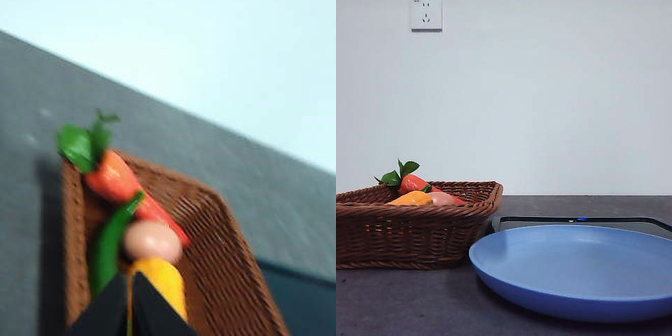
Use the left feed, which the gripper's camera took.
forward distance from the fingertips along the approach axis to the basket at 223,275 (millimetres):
284
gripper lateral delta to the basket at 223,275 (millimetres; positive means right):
91
